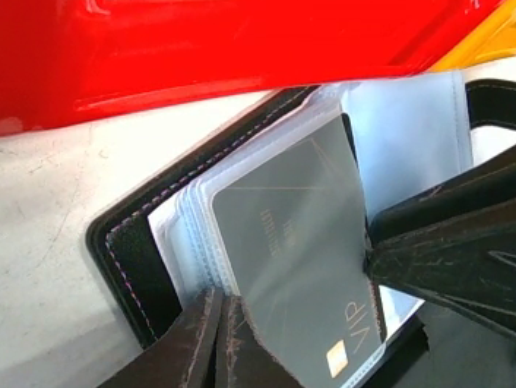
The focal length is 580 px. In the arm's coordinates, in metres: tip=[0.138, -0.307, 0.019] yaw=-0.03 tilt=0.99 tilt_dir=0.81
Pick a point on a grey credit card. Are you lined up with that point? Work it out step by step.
Grey credit card: at (293, 217)
Where the gripper would land if lowered straight down: (202, 299)
Offset right in the picture ≈ 0.025 m
Offset up in the picture ≈ 0.020 m
Picture right, in the arm's axes = (cos(yaw), sin(yaw)) = (cos(-0.03), sin(-0.03)) = (1.000, -0.030)
Picture up, in the arm's axes = (-sin(yaw), cos(yaw)) = (0.030, 1.000)
Move = offset right · picture right + offset up · picture up = 0.025 · (1.000, -0.030) + 0.020 · (0.030, 1.000) = (0.026, 0.019) m
Goal = tip + move = (0.138, -0.307) + (0.026, 0.019) = (0.164, -0.288) m
Length of the move = √(0.026² + 0.019²) = 0.032 m
Lined up (within 0.02 m)? 0.032 ≥ 0.02, so no
